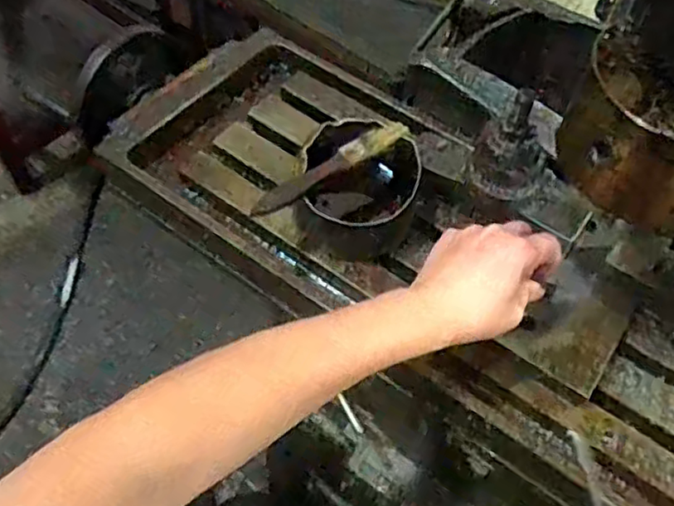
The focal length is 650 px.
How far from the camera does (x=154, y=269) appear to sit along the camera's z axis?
5.493ft

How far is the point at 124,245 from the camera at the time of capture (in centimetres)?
163.7

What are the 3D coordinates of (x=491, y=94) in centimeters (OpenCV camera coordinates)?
(15.3, -15.8, 65.1)

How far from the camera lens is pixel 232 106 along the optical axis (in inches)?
27.50

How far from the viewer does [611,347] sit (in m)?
0.496

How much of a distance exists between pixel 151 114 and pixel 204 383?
391mm

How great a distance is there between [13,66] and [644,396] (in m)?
2.238

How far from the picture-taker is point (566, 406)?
18.94 inches

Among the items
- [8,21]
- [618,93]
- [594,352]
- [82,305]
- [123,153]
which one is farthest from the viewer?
[8,21]

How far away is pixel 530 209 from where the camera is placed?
539 mm

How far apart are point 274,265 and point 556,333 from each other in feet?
0.774

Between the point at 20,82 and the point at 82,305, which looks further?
the point at 20,82

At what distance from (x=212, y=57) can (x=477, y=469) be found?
1.638 feet

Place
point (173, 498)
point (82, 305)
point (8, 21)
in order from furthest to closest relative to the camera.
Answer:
point (8, 21) > point (82, 305) > point (173, 498)

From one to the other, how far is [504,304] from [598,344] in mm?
118

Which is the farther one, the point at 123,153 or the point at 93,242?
the point at 93,242

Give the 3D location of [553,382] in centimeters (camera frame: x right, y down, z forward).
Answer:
(16.1, 9.7, 48.4)

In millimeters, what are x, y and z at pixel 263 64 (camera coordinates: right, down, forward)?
(-80, -206, 720)

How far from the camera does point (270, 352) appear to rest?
0.341 meters

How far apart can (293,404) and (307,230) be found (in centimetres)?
23.7

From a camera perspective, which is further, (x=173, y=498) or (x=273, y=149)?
(x=273, y=149)

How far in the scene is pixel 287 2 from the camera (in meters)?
1.654

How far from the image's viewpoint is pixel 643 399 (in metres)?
0.495
